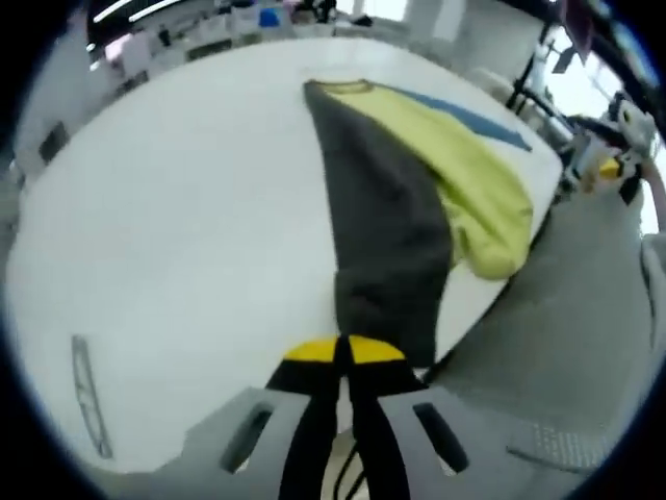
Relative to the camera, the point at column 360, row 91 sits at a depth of 34cm.
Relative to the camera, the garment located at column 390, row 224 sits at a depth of 19cm.
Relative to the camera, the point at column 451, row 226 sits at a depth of 19cm.
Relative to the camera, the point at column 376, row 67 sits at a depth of 48cm.
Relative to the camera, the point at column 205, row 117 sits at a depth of 27cm.
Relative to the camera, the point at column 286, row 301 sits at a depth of 16cm.
